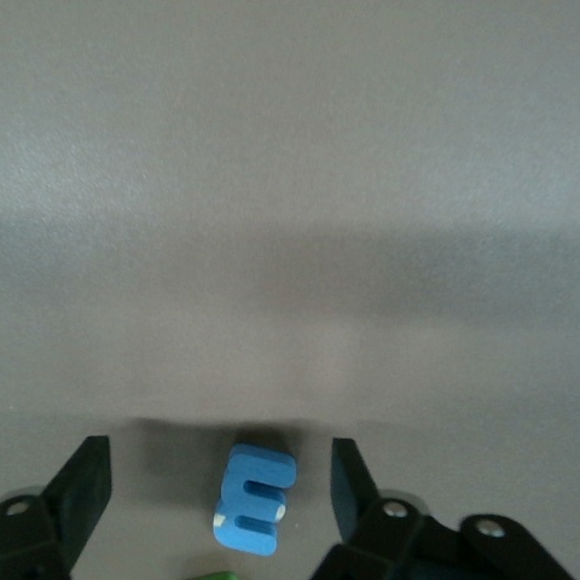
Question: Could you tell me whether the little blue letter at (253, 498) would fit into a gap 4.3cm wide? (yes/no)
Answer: Yes

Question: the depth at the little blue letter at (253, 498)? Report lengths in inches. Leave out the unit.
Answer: 6.4

